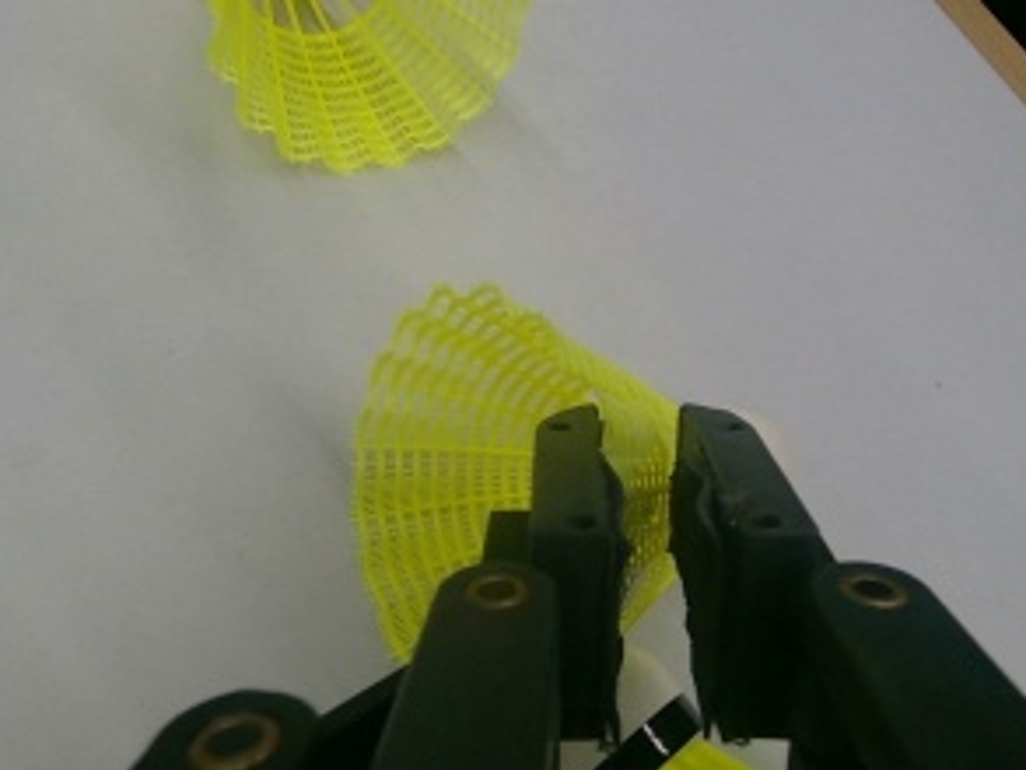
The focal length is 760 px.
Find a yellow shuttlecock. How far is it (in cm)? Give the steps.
Location: (362, 71)
Edges: (232, 87), (495, 87)
Size in the image = 495 - 232 = 263 px
True size ~ 5.7 cm
Distance = focal length * true size / size in the image = 760 * 5.7 / 263 = 16.5 cm
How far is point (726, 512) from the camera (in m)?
0.081
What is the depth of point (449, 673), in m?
0.059
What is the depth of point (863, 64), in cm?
27.3
